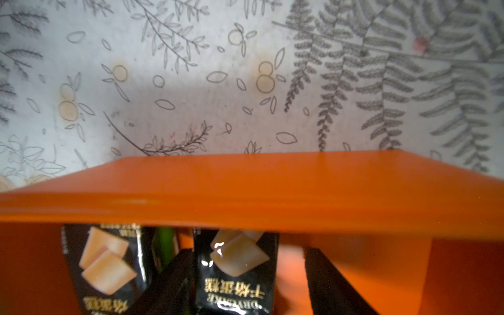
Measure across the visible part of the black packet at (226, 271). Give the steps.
Physical span ≈ 4.2 cm
Edge pixels: (194, 271), (275, 271)
Span in pixels = 275 − 194 = 81 px
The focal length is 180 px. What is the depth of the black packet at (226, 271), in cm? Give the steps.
Distance = focal length × physical span / span in pixels = 180 × 4.2 / 81 = 9.3 cm
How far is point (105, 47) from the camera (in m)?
0.09
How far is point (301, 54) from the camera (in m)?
0.08
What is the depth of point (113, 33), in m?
0.09
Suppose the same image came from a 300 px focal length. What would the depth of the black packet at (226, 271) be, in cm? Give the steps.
Distance = focal length × physical span / span in pixels = 300 × 4.2 / 81 = 15.6 cm
